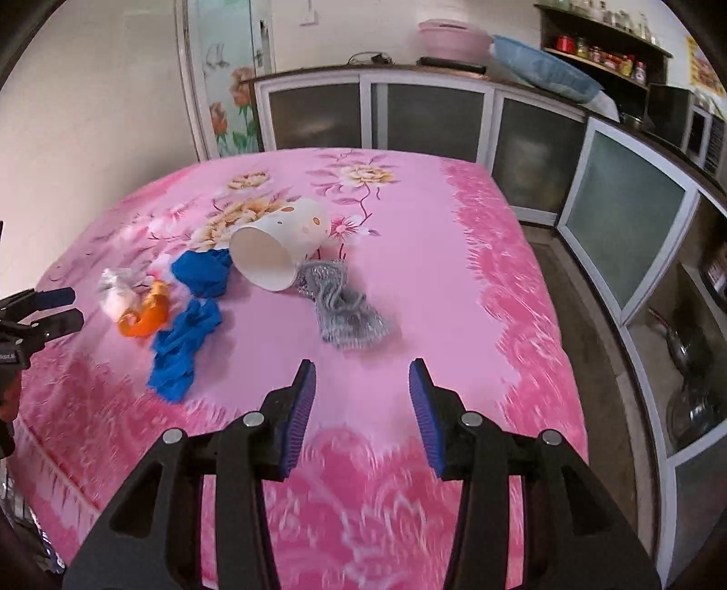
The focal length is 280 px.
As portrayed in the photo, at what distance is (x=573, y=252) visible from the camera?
3.167ft

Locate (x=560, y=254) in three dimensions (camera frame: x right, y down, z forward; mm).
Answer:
(938, -193, 1083)

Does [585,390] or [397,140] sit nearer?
[585,390]

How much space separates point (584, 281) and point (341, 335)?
119.1cm

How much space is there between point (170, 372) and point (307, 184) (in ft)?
1.09

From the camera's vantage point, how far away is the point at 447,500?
124mm

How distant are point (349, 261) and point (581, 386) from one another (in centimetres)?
89.6

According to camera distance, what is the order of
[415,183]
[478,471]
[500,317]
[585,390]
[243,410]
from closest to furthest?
[478,471]
[243,410]
[500,317]
[415,183]
[585,390]

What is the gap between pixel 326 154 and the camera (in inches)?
19.26

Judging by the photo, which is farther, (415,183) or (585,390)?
(585,390)

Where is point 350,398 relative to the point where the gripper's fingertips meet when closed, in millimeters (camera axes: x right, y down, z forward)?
(-10, 32, 47)

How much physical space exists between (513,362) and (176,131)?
209.0cm

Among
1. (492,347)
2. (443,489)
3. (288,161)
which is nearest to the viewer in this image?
(443,489)

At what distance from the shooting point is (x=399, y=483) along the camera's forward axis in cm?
13.5

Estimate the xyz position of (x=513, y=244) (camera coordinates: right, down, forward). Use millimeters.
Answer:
(180, -61, 299)

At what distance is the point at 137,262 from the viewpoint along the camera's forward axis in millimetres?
285

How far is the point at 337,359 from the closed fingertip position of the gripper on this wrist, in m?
0.07

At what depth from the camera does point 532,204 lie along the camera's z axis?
110.3 cm

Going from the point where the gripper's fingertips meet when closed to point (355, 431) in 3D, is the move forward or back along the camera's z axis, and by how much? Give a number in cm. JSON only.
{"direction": "forward", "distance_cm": 3.0}

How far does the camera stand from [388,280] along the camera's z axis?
25.3cm

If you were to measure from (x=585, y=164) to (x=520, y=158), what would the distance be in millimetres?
310

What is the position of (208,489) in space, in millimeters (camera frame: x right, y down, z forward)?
(-98, 123, 124)

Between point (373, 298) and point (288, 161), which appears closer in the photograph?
point (373, 298)

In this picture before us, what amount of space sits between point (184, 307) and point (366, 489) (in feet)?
0.73

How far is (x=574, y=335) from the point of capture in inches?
32.12

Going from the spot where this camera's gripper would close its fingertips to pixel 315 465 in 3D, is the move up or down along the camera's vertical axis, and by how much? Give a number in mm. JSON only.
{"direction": "down", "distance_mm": 66}

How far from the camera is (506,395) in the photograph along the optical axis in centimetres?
17.0
